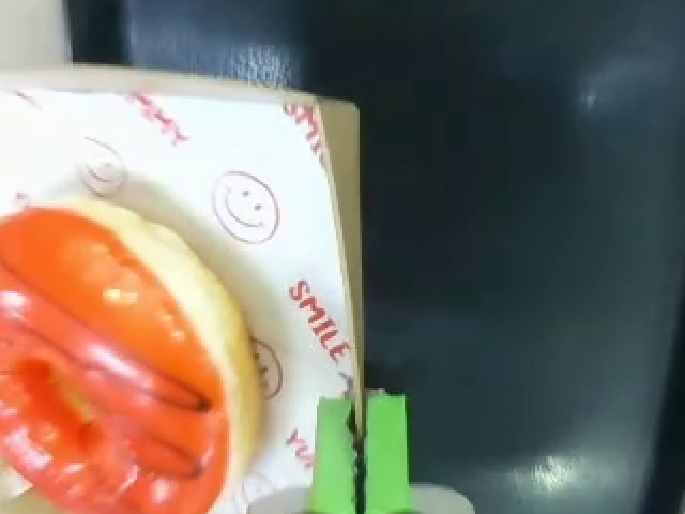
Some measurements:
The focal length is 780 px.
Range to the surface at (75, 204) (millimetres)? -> Its depth is about 156 millimetres.
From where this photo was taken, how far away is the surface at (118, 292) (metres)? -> 0.149 metres or so.
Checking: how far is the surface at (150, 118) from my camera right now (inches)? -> Its depth is about 5.9 inches.
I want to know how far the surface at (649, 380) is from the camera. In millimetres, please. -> 330 millimetres or so.
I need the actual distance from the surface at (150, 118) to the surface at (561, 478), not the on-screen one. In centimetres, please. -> Roughly 29.0 centimetres in a straight line.
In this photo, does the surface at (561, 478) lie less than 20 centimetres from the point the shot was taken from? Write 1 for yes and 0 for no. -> 0
